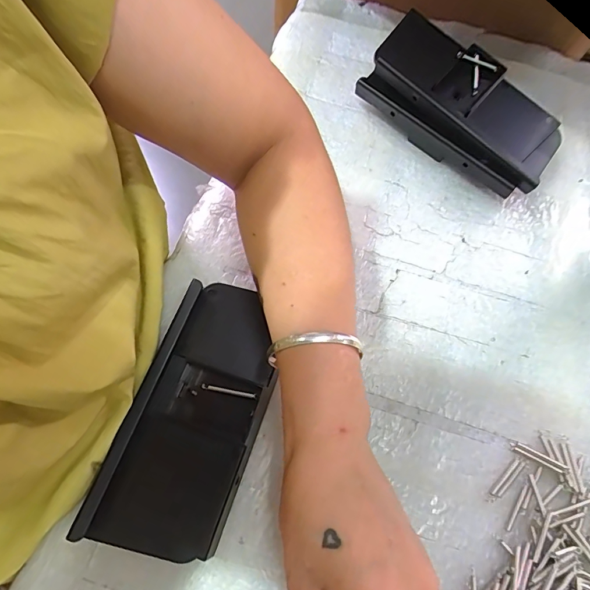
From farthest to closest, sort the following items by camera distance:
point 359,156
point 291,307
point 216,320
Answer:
1. point 359,156
2. point 216,320
3. point 291,307

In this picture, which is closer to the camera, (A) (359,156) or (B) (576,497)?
(B) (576,497)

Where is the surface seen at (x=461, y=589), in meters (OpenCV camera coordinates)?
(0.102, 0.181, 0.240)

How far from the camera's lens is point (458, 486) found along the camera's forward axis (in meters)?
0.26

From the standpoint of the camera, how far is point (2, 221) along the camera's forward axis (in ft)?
0.42

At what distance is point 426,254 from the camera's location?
32.3 cm

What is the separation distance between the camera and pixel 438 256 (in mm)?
323

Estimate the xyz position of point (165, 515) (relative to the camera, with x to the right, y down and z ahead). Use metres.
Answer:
(-0.078, 0.132, 0.236)

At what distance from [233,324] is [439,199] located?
8.23 inches

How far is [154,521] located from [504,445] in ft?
0.77

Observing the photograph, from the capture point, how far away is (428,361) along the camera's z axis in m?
0.29

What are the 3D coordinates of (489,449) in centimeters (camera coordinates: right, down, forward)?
(13.5, 10.7, 27.1)

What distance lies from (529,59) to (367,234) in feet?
0.92

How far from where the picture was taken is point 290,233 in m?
0.22

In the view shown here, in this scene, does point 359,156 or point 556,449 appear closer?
point 556,449

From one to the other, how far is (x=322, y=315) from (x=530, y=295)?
202mm

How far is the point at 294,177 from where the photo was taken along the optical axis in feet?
0.76

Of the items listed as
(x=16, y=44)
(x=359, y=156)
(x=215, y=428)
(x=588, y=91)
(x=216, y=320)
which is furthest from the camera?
(x=588, y=91)

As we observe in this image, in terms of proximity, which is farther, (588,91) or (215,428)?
(588,91)

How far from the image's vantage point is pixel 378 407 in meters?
0.28

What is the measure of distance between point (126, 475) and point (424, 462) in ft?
0.63

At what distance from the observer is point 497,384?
28.7 centimetres

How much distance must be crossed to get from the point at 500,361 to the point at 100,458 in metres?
0.28
